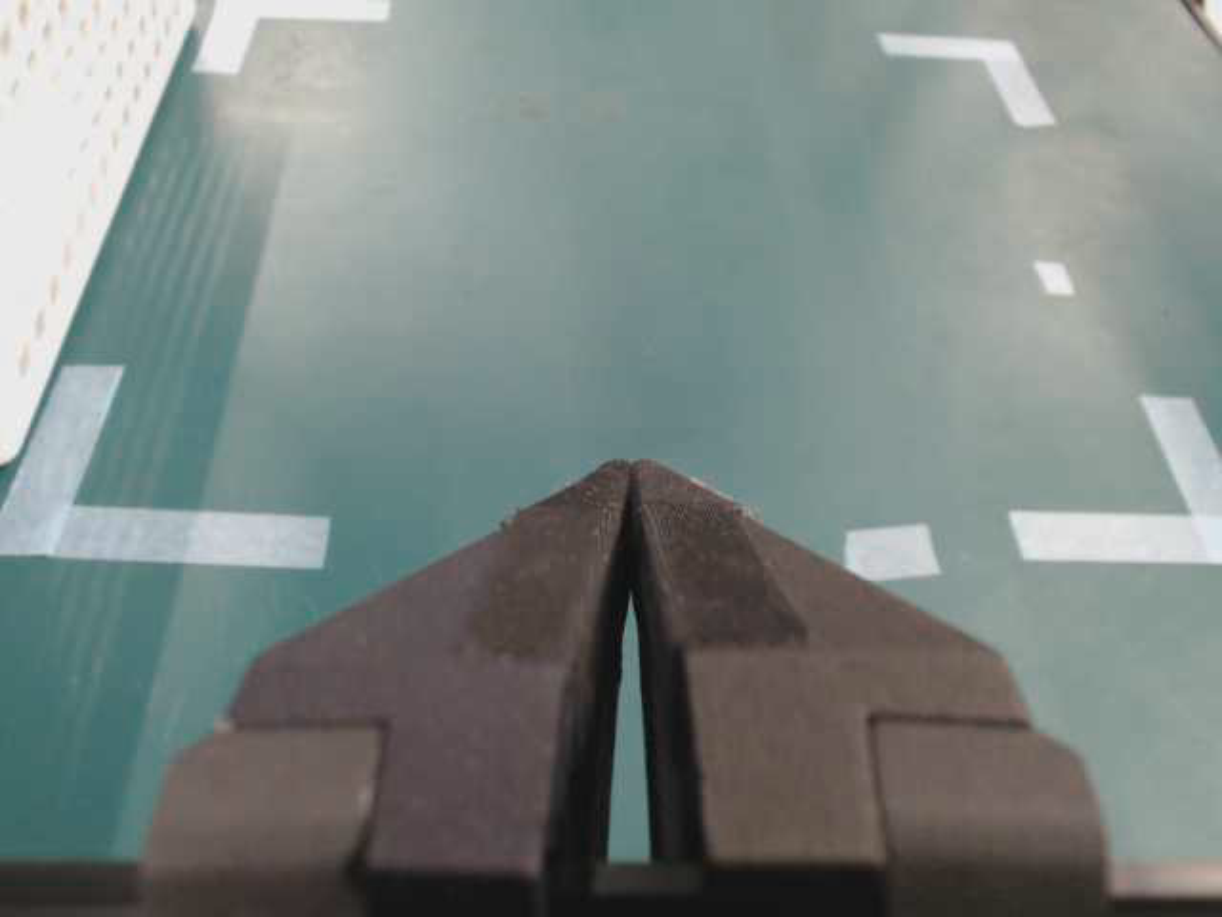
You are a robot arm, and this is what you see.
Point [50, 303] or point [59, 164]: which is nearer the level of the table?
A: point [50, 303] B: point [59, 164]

A

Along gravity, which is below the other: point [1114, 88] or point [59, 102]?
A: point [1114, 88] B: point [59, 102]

A

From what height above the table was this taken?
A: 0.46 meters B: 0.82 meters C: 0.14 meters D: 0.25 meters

D

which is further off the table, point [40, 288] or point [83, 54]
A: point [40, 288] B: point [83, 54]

B

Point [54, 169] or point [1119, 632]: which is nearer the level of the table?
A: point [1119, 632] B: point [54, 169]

A

